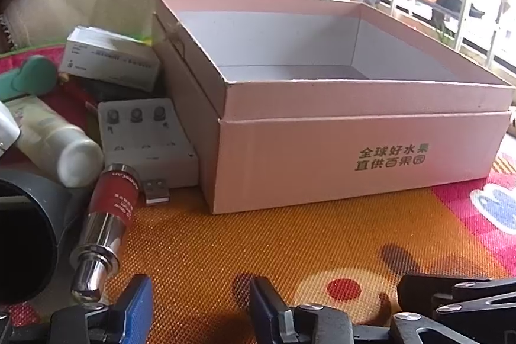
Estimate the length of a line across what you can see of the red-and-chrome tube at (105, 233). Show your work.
Actual size ≈ 1.7 cm
Opposite edges: (83, 226), (124, 240)
Size in the image = √((124 - 83)² + (240 - 226)²) = 43 px
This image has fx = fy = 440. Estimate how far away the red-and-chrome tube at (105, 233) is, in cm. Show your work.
Depth = focal length × actual size / size in the image = 440 × 1.7 / 43 = 17.4 cm
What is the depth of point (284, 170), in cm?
21.2
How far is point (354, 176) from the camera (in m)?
0.225
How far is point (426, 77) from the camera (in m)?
0.308
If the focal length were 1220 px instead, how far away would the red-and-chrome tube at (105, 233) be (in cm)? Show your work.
Depth = focal length × actual size / size in the image = 1220 × 1.7 / 43 = 48.2 cm
